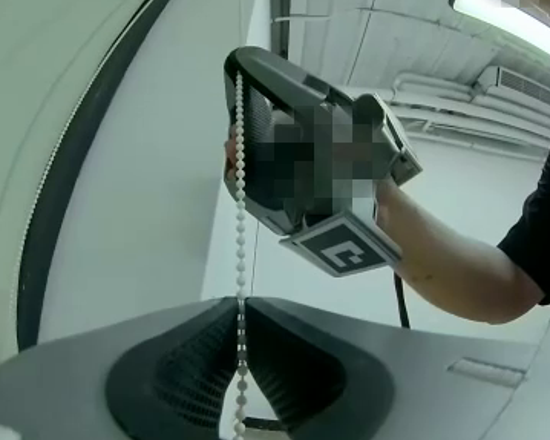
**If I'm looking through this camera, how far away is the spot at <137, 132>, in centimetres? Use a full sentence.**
Along the camera's viewing axis, the spot at <137, 132> is 28.5 cm out.

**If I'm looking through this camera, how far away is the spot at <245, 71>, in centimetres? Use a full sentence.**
Along the camera's viewing axis, the spot at <245, 71> is 14.6 cm out.

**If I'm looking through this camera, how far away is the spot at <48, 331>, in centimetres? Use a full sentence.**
Along the camera's viewing axis, the spot at <48, 331> is 21.3 cm out.

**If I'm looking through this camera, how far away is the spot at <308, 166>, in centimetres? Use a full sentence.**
Along the camera's viewing axis, the spot at <308, 166> is 17.2 cm out.

